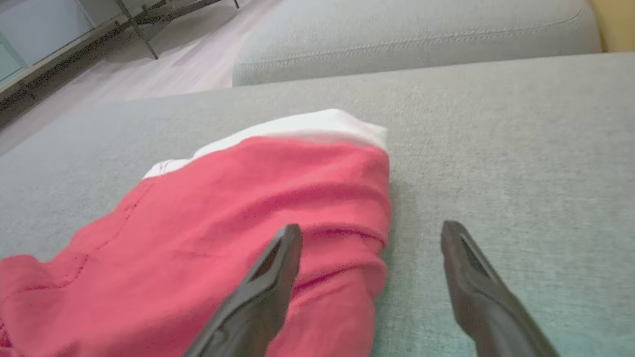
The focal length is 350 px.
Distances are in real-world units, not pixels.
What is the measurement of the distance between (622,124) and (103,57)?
9.196 feet

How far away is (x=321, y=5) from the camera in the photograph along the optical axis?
59.1 cm

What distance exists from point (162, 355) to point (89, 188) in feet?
0.758

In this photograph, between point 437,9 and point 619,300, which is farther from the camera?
point 437,9

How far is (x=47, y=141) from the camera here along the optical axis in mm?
451

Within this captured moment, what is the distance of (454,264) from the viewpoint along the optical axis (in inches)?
3.26

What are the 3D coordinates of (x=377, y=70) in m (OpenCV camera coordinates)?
(0.085, -0.152, 0.490)

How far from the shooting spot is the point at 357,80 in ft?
1.082

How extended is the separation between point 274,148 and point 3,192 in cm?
34.9

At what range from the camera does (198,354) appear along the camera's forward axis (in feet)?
0.222

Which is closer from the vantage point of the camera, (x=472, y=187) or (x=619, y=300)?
(x=619, y=300)

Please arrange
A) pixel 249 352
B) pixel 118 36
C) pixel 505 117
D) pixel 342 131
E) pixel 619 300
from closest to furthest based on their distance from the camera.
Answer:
1. pixel 249 352
2. pixel 619 300
3. pixel 342 131
4. pixel 505 117
5. pixel 118 36

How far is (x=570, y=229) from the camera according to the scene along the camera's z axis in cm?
13.6

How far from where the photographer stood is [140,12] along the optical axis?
104.84 inches

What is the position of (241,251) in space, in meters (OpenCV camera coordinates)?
(-0.029, 0.028, 0.136)

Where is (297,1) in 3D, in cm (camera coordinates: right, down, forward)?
(-3.4, -31.8, 65.5)

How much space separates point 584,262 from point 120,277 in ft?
0.622

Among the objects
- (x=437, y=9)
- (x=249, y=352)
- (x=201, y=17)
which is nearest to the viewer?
(x=249, y=352)

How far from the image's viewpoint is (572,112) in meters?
0.196

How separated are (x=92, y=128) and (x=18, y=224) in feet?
0.524

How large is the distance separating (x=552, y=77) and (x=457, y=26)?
9.47 inches

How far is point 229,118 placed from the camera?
332 millimetres

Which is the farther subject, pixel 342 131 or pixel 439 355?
pixel 342 131
